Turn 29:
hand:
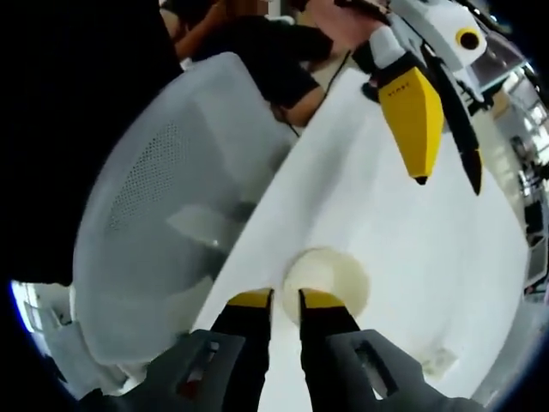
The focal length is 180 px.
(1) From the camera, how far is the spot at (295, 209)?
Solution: 250 millimetres
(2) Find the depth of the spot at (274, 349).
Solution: 202 millimetres
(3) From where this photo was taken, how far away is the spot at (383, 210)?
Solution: 249 millimetres
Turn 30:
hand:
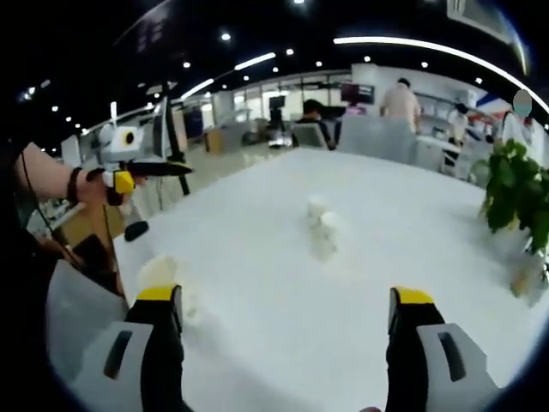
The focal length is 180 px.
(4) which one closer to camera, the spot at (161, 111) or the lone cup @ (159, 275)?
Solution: the lone cup @ (159, 275)
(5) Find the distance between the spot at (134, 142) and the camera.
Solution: 232 millimetres
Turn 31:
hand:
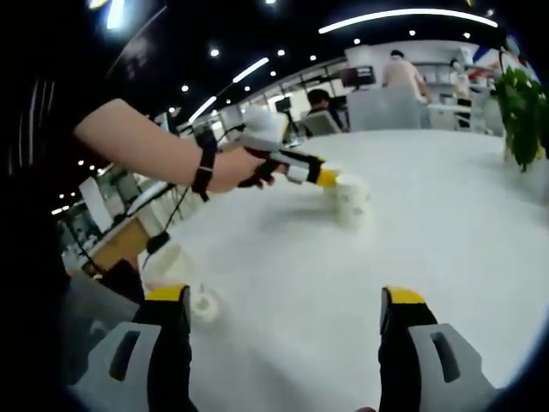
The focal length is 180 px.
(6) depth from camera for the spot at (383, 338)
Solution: 69 millimetres
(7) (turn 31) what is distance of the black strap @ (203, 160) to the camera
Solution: 256 millimetres
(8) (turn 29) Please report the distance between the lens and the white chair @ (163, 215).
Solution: 186 millimetres
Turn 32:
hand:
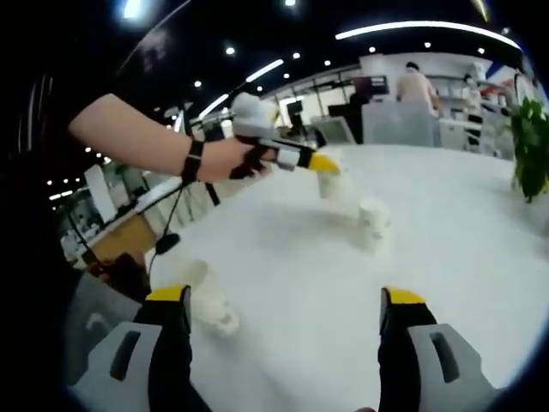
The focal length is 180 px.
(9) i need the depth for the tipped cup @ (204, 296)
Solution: 169 millimetres
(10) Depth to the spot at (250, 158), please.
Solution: 278 millimetres
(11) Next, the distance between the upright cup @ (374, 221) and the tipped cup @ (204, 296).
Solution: 254 millimetres
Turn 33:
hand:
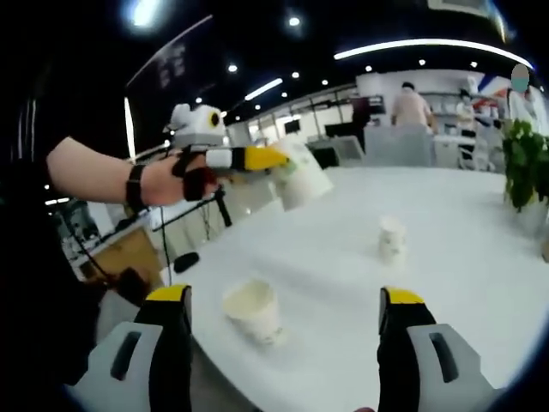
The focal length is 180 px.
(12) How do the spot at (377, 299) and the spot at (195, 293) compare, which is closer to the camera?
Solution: the spot at (377, 299)
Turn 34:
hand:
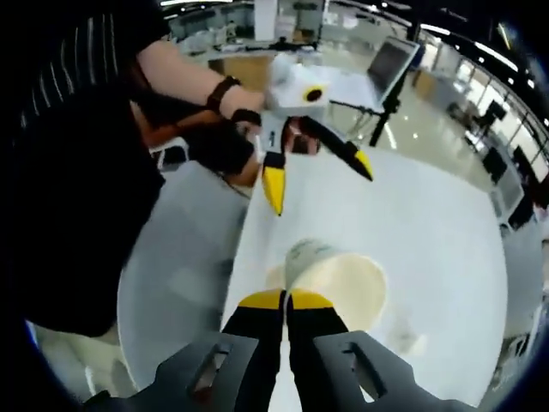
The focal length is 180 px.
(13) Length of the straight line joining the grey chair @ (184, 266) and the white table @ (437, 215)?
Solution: 688 millimetres
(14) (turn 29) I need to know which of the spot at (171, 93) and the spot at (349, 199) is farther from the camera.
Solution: the spot at (349, 199)
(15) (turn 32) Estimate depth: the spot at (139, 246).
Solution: 1466 millimetres
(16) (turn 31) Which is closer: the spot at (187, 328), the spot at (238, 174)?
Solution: the spot at (187, 328)
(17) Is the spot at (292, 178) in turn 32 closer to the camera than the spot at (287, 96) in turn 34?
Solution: no
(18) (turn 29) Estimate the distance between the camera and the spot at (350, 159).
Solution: 269 millimetres
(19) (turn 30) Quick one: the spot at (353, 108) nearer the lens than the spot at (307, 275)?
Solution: no
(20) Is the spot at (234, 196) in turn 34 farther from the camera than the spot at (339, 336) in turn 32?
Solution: yes
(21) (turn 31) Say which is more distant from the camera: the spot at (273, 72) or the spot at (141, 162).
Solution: the spot at (273, 72)
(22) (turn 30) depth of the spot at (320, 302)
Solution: 252 millimetres
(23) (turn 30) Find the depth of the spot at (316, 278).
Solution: 296 millimetres
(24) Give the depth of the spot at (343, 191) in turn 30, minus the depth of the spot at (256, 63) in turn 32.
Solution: -2791 millimetres
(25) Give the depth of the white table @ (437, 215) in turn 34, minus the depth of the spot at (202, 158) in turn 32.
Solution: 170 millimetres
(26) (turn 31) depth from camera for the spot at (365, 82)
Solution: 2149 millimetres
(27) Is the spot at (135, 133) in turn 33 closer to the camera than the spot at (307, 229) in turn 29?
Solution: no
